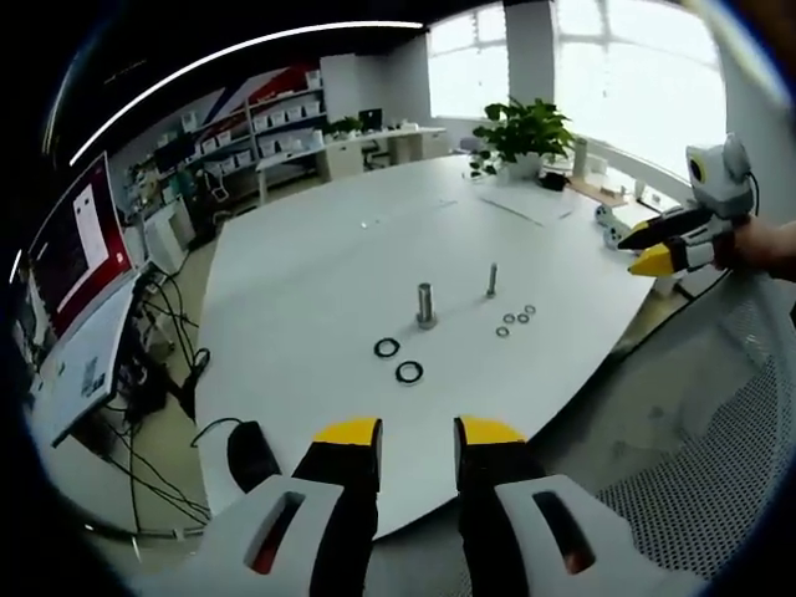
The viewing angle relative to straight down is 49°.
